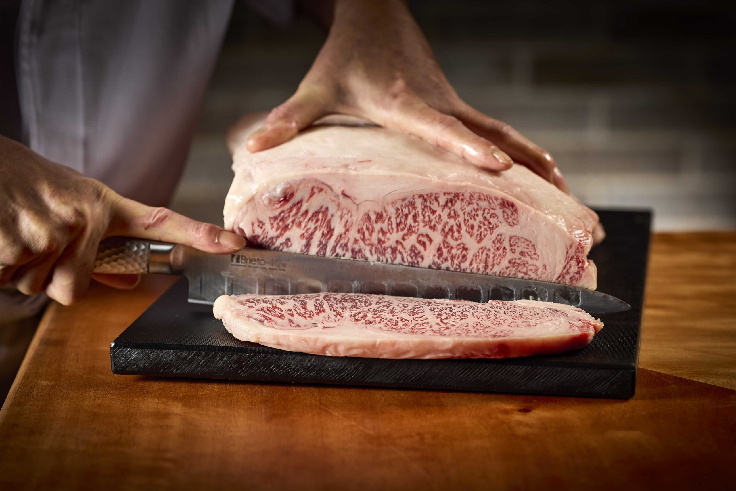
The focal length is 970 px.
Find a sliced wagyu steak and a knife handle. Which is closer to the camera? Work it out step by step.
Sliced wagyu steak: pixel (405, 325), depth ≈ 49.9 cm
Knife handle: pixel (132, 257), depth ≈ 55.6 cm
Depths: 49.9 < 55.6
Closer: sliced wagyu steak
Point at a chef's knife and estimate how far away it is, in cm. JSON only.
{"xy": [326, 278], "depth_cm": 55.9}
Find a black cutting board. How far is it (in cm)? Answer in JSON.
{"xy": [552, 376], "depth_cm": 48.0}
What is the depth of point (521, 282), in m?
0.551
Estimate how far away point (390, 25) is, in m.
0.688
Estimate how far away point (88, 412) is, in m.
0.474
